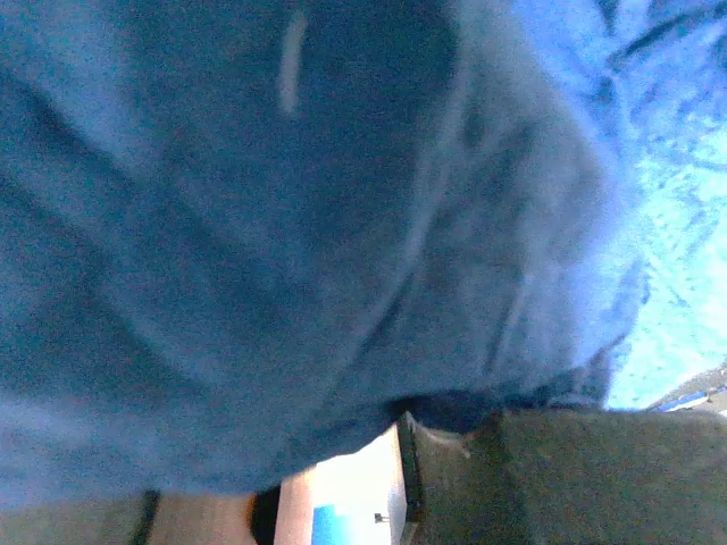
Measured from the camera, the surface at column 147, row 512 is 3.0 centimeters away.
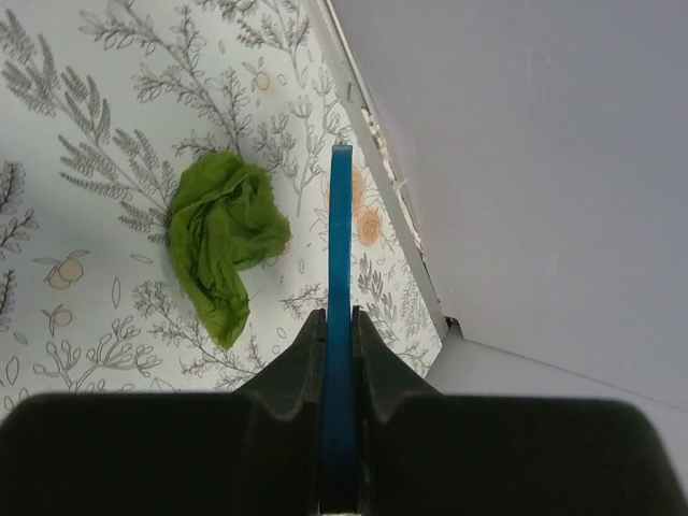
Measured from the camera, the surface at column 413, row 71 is 27.5 centimeters away.
